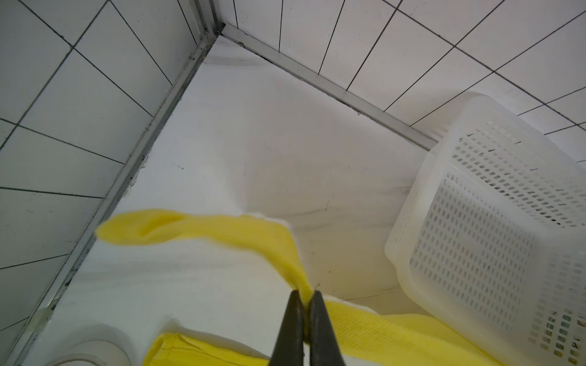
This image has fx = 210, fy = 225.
Q1. Straight-line distance, the spot at (153, 318) to the spot at (293, 85) in millimeters?
A1. roughly 366 millimeters

Q2. Distance of the spot at (498, 98) relative to the spot at (92, 188) in millimeters?
A2. roughly 556 millimeters

Q3. Is it the spot at (367, 18) or the spot at (293, 85) that's closer to the camera?
A3. the spot at (367, 18)

Q4. From the camera, how far is the spot at (92, 188) in millimeters?
A4. roughly 270 millimeters

Q5. Please verify whether the lens is less than 100 millimeters from the spot at (489, 102).
A5. no

Q6. Report the depth value at the spot at (231, 350). In millimeters, please.
A6. roughly 269 millimeters

Q7. distance from camera to the spot at (153, 318) in millimeters?
A7. roughly 262 millimeters

Q8. Looking at this photo, what's the depth of the spot at (498, 98) in millimeters?
A8. roughly 278 millimeters

